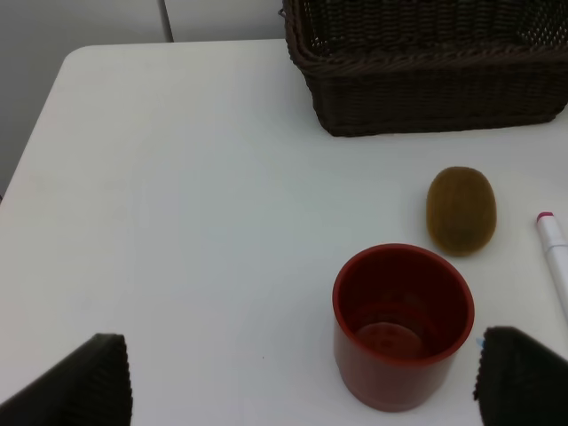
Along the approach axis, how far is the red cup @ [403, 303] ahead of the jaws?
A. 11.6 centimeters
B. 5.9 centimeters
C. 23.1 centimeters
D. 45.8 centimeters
C
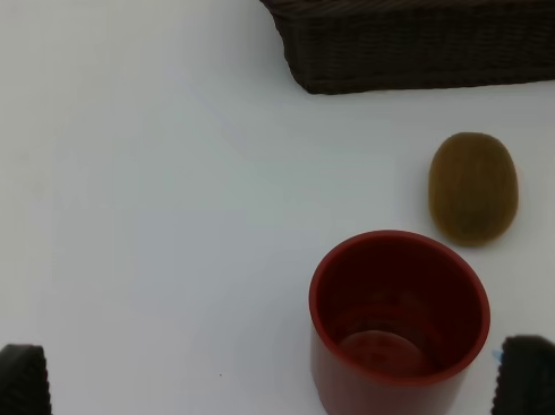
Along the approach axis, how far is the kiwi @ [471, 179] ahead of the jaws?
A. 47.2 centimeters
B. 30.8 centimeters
B
